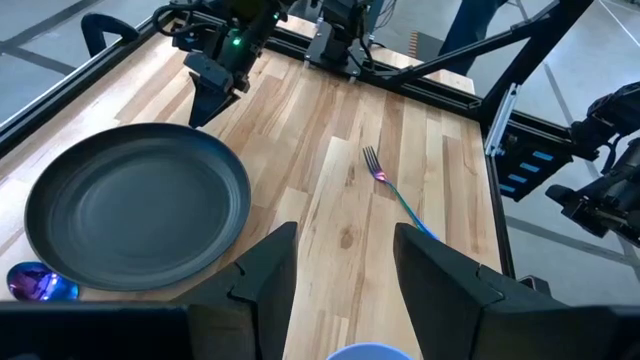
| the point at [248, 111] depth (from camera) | 583 mm |
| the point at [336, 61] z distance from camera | 712 mm |
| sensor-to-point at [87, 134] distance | 471 mm |
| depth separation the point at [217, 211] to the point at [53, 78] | 1270 mm |
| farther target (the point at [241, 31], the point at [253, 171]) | The point at [253, 171] |
